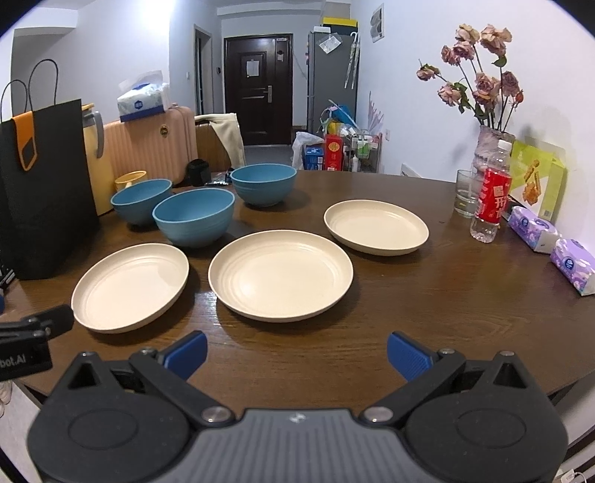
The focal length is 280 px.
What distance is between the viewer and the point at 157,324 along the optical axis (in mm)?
328

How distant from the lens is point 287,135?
4.781 meters

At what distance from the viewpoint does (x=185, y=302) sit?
36.4cm

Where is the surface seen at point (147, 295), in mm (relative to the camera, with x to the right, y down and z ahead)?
(-222, 40, 362)

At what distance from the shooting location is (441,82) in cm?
103.1

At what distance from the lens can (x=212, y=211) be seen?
1.733 feet

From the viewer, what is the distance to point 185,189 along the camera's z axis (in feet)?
2.449

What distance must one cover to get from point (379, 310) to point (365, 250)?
0.123 m

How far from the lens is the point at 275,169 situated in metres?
0.660

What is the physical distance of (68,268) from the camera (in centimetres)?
42.6

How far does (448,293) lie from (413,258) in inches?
3.91

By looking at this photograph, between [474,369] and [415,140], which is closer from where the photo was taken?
[474,369]

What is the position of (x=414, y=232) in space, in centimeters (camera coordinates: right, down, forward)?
(22.8, -6.9, 50.8)

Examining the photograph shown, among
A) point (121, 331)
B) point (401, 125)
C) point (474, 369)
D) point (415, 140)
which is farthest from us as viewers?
point (401, 125)

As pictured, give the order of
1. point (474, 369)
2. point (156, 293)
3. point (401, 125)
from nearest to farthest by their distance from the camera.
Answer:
point (474, 369)
point (156, 293)
point (401, 125)

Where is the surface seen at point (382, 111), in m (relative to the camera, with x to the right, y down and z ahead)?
(0.706, -1.313, 1.971)

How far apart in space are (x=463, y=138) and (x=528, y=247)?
692mm

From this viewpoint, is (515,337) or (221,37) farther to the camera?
(221,37)

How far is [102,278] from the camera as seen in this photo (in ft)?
1.256

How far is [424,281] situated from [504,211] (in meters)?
0.508

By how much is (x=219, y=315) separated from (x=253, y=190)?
1.016ft

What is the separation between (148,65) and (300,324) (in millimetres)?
3223

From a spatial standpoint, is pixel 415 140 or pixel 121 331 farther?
pixel 415 140
